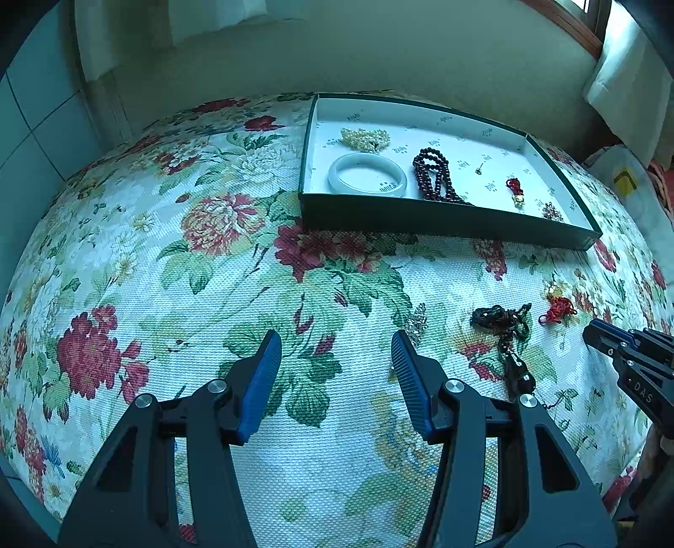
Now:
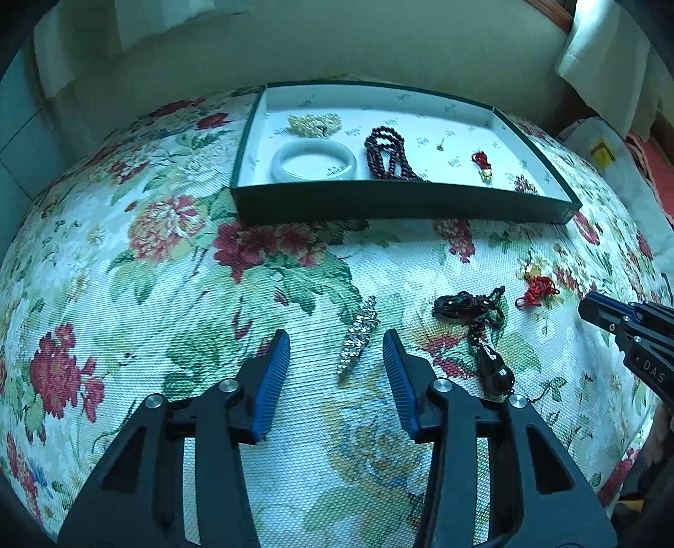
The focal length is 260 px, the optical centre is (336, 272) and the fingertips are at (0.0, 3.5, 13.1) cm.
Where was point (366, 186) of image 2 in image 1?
[418, 205]
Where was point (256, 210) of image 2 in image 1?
[316, 216]
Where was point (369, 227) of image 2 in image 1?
[418, 242]
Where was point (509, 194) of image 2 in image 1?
[538, 221]
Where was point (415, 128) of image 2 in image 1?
[456, 150]
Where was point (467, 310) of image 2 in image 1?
[499, 321]
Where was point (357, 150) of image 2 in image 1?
[406, 168]
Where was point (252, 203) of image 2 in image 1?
[312, 209]
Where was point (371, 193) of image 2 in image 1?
[422, 211]
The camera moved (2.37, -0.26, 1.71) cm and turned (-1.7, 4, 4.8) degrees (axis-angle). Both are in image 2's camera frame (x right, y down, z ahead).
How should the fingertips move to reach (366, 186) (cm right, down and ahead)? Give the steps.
In image 1: (418, 205)
Lens distortion: too large to triangulate
Depth ≈ 14.9 cm
Right of the camera ≈ 1.8 cm
Down from the camera ≈ -5.2 cm
From the fingertips = (right, down, depth) - fingertips = (1.8, -5.2, 14.9) - (0.0, 3.5, 13.1) = (1.8, -8.7, 1.8) cm
Between the fingers? no
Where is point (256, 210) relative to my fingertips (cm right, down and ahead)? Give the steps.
In image 1: (316, 216)
Lens distortion: too large to triangulate
Depth ≈ 15.6 cm
Right of the camera ≈ -5.1 cm
Down from the camera ≈ -4.0 cm
From the fingertips = (right, down, depth) - fingertips = (-5.1, -4.0, 15.6) - (0.0, 3.5, 13.1) = (-5.1, -7.5, 2.5) cm
Between the fingers? no
